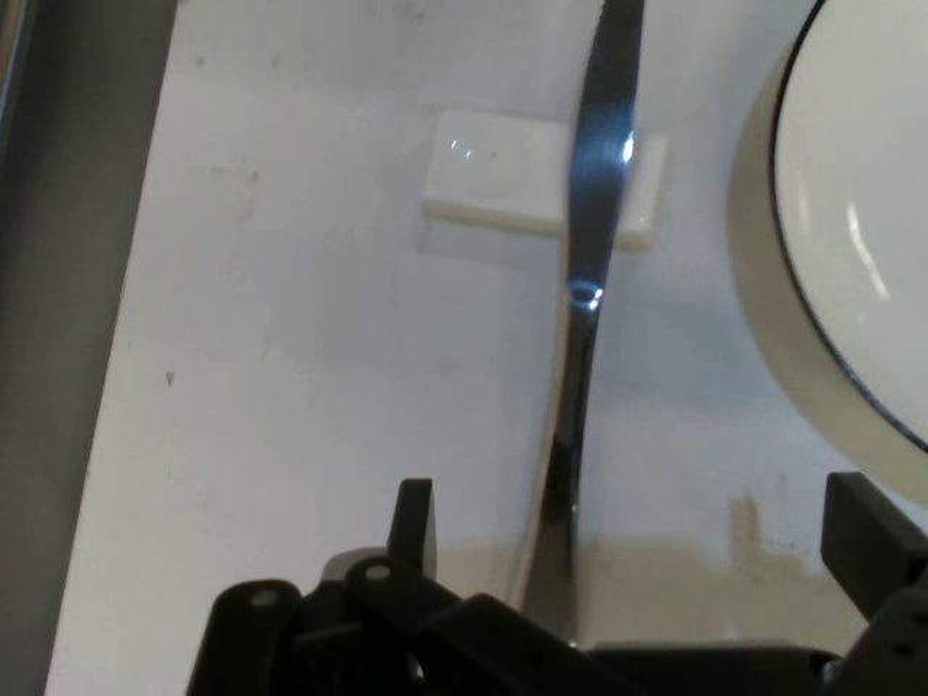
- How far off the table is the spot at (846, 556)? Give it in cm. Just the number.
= 9.3
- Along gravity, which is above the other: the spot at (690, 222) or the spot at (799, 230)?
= spot at (799, 230)
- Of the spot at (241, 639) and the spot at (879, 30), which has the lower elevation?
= spot at (879, 30)
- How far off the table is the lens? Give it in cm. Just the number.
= 26.6
